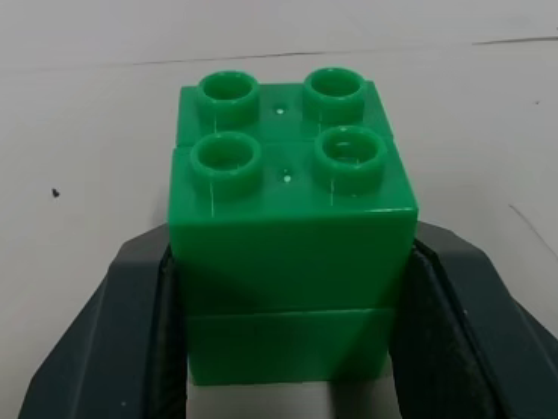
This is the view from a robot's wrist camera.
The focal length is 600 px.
From the image, the width of the small green studded plastic cube at column 295, row 209 is estimated at 3.3 cm.
The estimated length of the small green studded plastic cube at column 295, row 209 is 4.9 cm.
